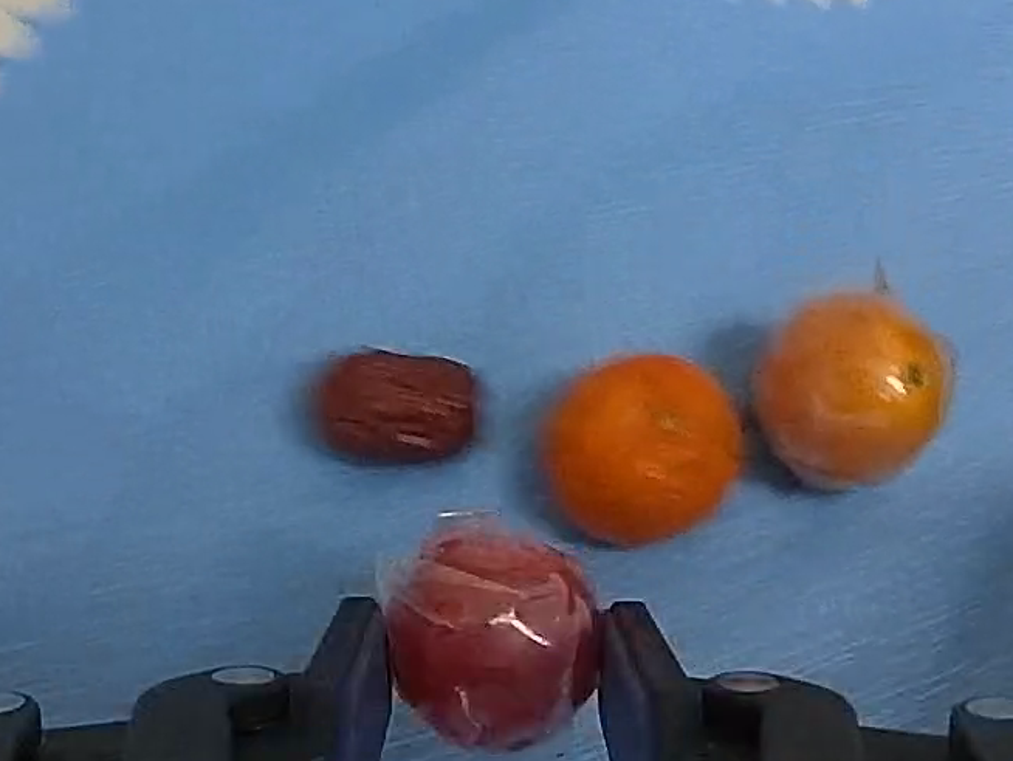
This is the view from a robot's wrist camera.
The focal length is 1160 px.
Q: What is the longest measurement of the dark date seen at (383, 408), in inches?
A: About 1.2in
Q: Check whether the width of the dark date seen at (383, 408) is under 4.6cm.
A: Yes
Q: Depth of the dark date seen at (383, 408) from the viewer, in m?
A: About 0.215m
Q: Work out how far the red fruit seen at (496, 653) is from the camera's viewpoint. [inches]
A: About 5.3in
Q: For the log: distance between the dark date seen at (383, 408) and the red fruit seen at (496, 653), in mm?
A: About 87mm
